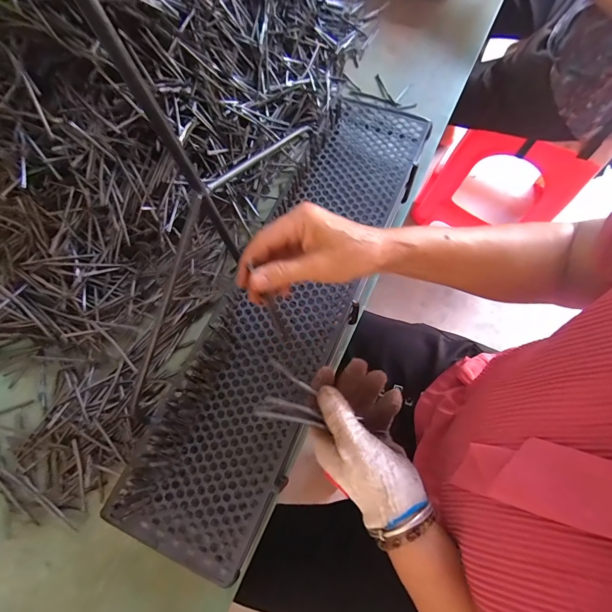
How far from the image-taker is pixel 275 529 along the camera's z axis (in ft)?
1.82

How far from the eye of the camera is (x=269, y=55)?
0.58 meters

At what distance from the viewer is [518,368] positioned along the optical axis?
10.96 inches

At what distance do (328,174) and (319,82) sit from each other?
21.5 centimetres

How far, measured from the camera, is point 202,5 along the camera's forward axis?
0.49 m

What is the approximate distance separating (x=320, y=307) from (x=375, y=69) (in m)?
0.52

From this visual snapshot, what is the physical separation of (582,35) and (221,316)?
32.67 inches

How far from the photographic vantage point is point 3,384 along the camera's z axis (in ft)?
1.53

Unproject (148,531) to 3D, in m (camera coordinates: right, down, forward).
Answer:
(-0.151, 0.217, 0.327)

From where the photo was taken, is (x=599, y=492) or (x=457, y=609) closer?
(x=599, y=492)

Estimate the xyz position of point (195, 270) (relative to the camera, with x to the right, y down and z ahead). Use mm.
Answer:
(-161, -52, 495)

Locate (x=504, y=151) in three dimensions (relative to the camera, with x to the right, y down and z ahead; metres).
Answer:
(0.490, -0.383, 0.842)

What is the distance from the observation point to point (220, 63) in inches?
20.60

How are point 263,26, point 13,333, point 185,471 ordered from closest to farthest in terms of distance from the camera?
point 185,471 → point 13,333 → point 263,26

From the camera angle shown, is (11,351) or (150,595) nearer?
(150,595)

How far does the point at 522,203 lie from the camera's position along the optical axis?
125.5 cm

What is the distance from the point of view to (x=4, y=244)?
49.6 centimetres

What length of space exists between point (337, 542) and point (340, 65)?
32.52 inches

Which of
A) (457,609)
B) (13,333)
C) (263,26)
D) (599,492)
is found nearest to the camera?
(599,492)

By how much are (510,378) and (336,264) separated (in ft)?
0.57

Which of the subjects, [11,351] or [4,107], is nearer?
[4,107]

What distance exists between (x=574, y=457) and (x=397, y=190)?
0.41 m

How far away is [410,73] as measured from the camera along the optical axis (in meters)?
0.62
